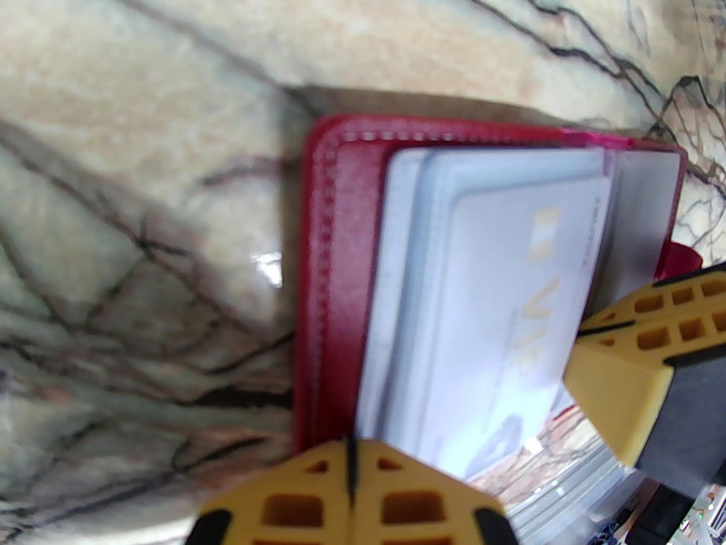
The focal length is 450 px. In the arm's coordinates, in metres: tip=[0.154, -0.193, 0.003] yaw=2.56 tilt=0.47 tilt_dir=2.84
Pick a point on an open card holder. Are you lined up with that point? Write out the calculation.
Open card holder: at (338, 258)
Spot straight below the gripper: (326, 442)
Error right in the image ~ -0.001 m
Error up in the image ~ 0.047 m
Image right, in the arm's axes = (cos(yaw), sin(yaw)) = (cos(2.56), sin(2.56)) = (-0.836, 0.549)
Image up, in the arm's axes = (-sin(yaw), cos(yaw)) = (-0.549, -0.836)
Move = error right * image right + error up * image up = -0.001 * (-0.836, 0.549) + 0.047 * (-0.549, -0.836) = (-0.025, -0.040) m
New position = tip + move = (0.154, -0.193) + (-0.025, -0.040) = (0.129, -0.233) m
Distance to move = sqrt((-0.025)**2 + (-0.040)**2) = 0.047 m
Lined up (within 0.02 m)? 0.047 >= 0.02, so no
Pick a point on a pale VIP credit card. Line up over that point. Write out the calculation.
Pale VIP credit card: at (497, 338)
Spot straight below the gripper: (326, 442)
Error right in the image ~ 0.035 m
Error up in the image ~ 0.024 m
Image right, in the arm's axes = (cos(yaw), sin(yaw)) = (cos(2.56), sin(2.56)) = (-0.836, 0.549)
Image up, in the arm's axes = (-sin(yaw), cos(yaw)) = (-0.549, -0.836)
Move = error right * image right + error up * image up = 0.035 * (-0.836, 0.549) + 0.024 * (-0.549, -0.836) = (-0.042, -0.001) m
New position = tip + move = (0.154, -0.193) + (-0.042, -0.001) = (0.112, -0.194) m
Distance to move = sqrt((-0.042)**2 + (-0.001)**2) = 0.042 m
Already lined up (within 0.02 m)? 0.042 >= 0.02, so no
